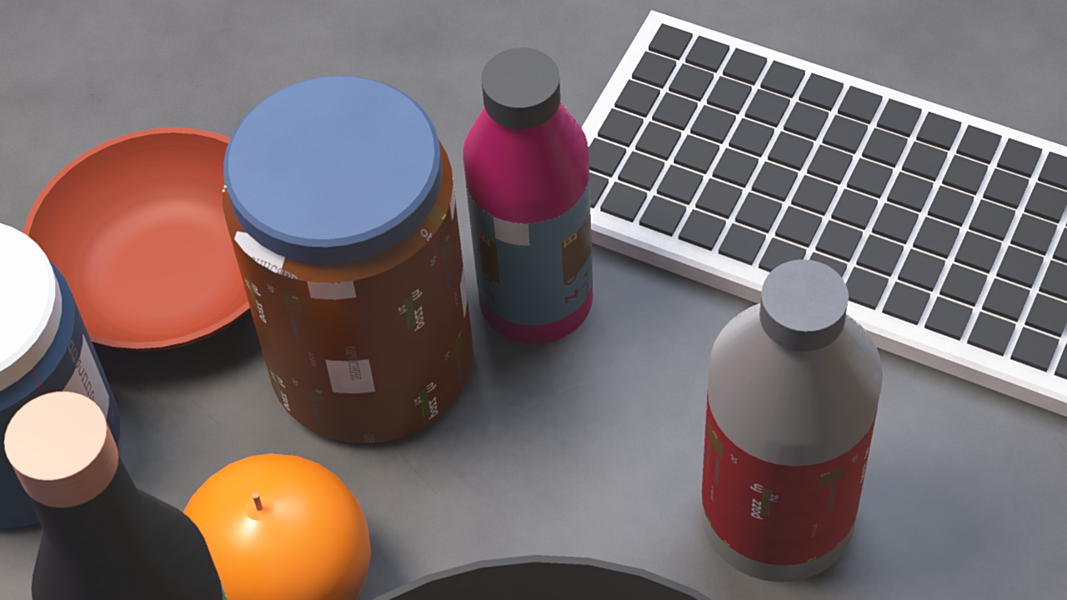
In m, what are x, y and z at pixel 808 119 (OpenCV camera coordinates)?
(0.126, -0.082, 0.927)

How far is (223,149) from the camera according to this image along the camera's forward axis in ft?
3.009

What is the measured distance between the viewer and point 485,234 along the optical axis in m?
0.830

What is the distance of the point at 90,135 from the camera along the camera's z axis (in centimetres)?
96.1

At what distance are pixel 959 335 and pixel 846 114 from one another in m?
0.128

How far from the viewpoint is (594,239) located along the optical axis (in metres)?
0.909

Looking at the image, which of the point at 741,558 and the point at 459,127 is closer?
the point at 741,558

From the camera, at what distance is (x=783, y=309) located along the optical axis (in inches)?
27.54

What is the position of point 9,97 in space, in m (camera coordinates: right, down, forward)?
(-0.252, -0.098, 0.977)

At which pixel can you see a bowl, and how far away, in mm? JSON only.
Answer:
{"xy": [144, 239], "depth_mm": 921}

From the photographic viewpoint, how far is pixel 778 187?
0.906 metres

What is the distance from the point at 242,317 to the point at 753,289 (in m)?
0.225

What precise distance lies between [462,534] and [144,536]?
21.5 cm

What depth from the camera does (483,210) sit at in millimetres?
816

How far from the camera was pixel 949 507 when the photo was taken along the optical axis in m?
0.832

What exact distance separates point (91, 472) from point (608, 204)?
0.361m

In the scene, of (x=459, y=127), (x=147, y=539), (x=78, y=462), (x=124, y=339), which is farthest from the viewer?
(x=459, y=127)

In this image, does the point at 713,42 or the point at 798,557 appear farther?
the point at 713,42
